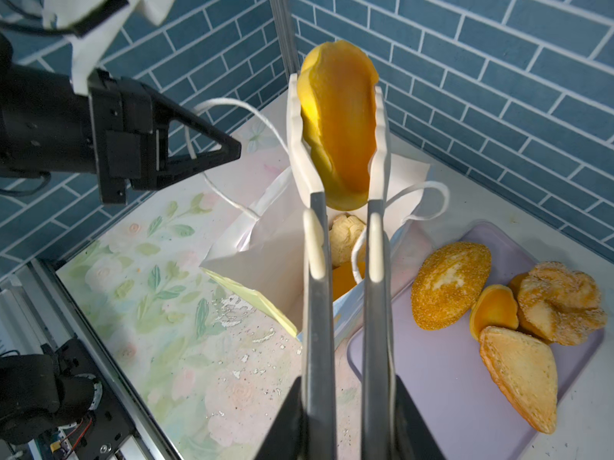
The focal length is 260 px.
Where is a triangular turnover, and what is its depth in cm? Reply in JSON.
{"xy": [521, 374], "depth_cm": 38.3}
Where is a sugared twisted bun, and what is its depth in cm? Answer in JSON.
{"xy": [559, 303], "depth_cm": 40.5}
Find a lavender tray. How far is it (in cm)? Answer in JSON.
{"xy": [428, 378], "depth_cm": 42.5}
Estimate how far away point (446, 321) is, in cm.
42.1
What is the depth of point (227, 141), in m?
0.220
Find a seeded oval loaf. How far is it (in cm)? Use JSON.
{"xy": [449, 285], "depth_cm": 41.9}
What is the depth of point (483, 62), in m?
0.425
